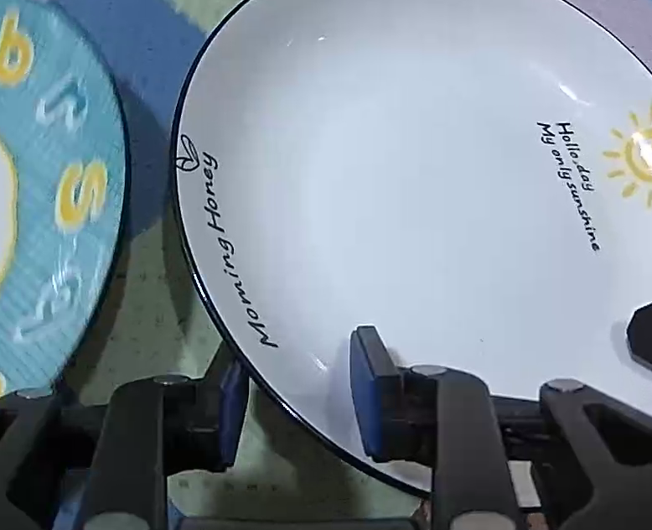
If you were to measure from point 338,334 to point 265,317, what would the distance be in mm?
22

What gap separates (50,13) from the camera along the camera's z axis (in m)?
0.19

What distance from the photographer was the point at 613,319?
0.19 metres

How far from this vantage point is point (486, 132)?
0.721 feet

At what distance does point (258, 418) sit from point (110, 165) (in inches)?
3.40

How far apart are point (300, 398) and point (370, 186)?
8.0 cm

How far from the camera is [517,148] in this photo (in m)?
0.22

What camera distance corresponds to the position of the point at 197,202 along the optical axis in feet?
0.55

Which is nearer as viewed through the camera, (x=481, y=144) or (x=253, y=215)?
(x=253, y=215)

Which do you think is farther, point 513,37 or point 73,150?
point 513,37

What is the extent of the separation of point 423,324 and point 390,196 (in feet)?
0.14

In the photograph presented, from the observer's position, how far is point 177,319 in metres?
0.19

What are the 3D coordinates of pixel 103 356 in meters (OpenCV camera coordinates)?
(-0.067, 0.029, 0.180)

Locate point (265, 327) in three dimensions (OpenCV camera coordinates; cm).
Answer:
(-1.5, 1.6, 16.1)

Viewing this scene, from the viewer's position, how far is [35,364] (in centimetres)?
15.1

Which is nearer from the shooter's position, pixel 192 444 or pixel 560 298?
pixel 192 444

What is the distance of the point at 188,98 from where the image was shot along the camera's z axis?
0.572ft

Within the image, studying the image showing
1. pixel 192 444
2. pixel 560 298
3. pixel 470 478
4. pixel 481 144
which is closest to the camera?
pixel 470 478

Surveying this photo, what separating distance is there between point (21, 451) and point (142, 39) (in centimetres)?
20.0

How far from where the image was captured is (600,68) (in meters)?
0.22

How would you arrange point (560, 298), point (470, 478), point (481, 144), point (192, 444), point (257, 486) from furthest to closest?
point (481, 144) → point (560, 298) → point (257, 486) → point (192, 444) → point (470, 478)

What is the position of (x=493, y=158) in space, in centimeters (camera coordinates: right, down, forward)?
(6.0, -3.7, 21.7)

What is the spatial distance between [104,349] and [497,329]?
0.12m
